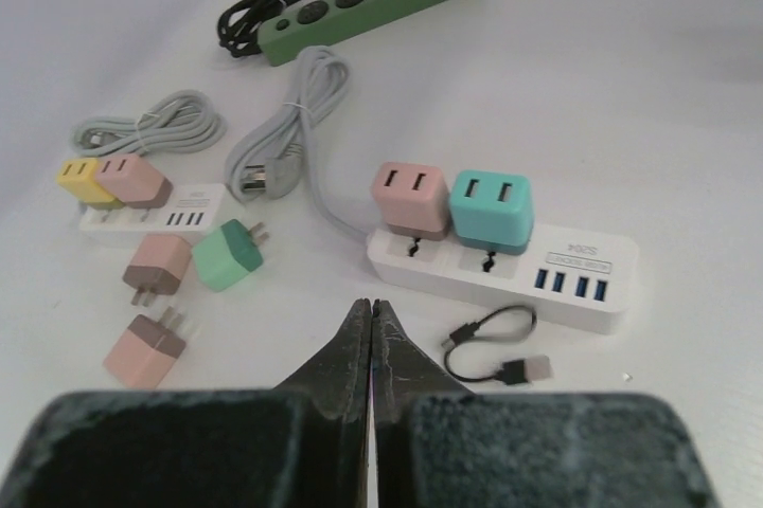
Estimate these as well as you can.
1. State the position of the green two-prong plug relative to the fingertips of the gripper as x, y, z values in meters, with the camera axes being x right, y down, z forward.
(-0.113, -0.017, 0.199)
